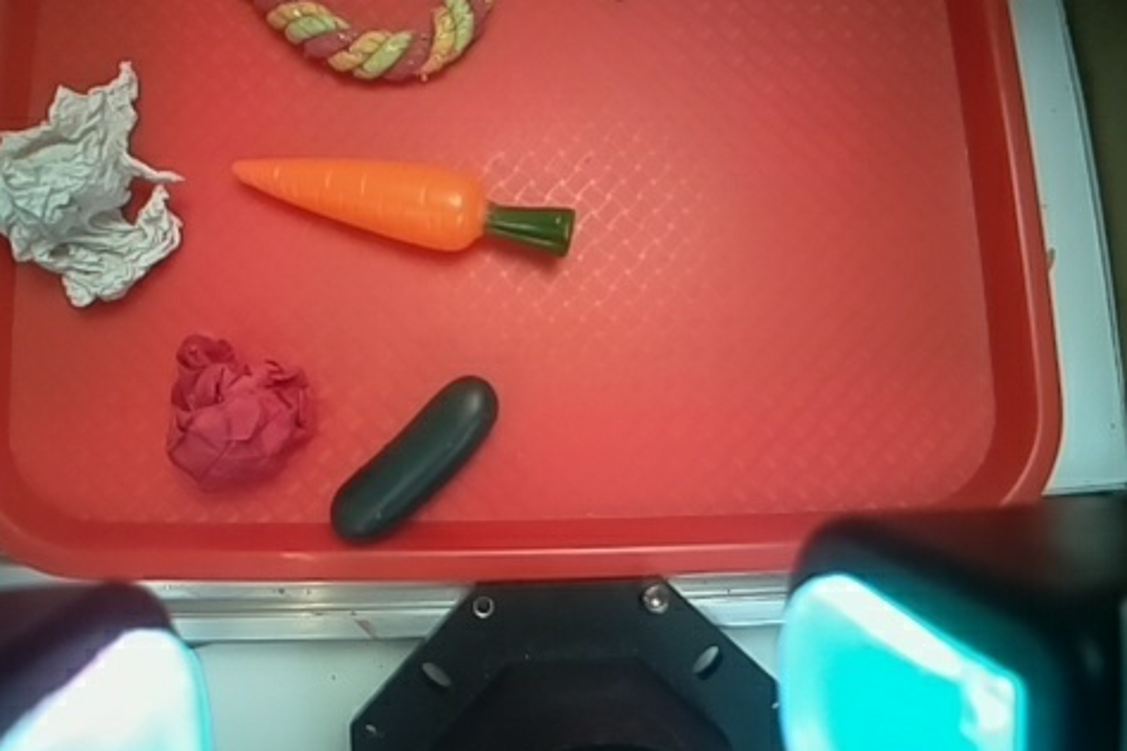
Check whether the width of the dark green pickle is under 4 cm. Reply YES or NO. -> YES.
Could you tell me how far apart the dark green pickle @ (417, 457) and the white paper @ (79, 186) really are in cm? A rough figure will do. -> Measured point to point, the dark green pickle and the white paper are 15 cm apart.
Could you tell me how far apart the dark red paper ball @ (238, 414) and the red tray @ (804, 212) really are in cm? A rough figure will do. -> The Euclidean distance from the dark red paper ball to the red tray measures 22 cm.
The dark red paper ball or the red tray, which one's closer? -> Measured from the camera, the closer of the red tray and the dark red paper ball is the dark red paper ball.
